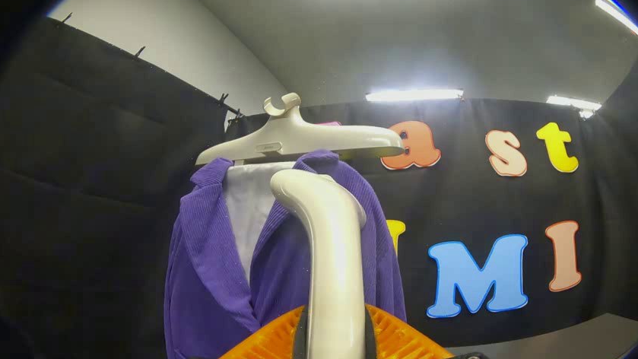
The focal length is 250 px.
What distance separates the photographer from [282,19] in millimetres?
1967

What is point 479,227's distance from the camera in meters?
0.68

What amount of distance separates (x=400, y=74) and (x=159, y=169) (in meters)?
2.68

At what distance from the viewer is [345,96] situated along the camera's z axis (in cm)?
320.4

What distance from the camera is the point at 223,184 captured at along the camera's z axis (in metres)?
0.36

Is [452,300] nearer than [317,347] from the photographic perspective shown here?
No

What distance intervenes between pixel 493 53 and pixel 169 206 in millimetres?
3011

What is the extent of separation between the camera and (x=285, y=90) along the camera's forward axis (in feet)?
10.27

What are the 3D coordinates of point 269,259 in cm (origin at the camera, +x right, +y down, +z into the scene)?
(-6.1, 11.0, 28.2)

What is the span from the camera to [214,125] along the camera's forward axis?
1.23 meters

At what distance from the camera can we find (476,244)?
25.90 inches

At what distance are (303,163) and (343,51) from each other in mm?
2615

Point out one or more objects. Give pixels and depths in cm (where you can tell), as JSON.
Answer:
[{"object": "pale shirt", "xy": [247, 211], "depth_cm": 33.2}, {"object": "cream hanger", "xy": [303, 139]}, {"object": "purple corduroy jacket", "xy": [212, 272], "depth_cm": 27.8}, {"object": "black booth wall", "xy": [68, 182]}, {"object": "garment steamer", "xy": [330, 272], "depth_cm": 11.8}]

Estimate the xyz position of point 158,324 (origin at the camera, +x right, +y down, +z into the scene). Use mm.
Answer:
(-602, 579, 610)

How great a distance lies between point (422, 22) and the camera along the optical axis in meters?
1.73

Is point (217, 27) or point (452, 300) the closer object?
point (452, 300)

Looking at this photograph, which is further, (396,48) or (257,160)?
(396,48)

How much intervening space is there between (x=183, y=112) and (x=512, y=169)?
4.710 ft
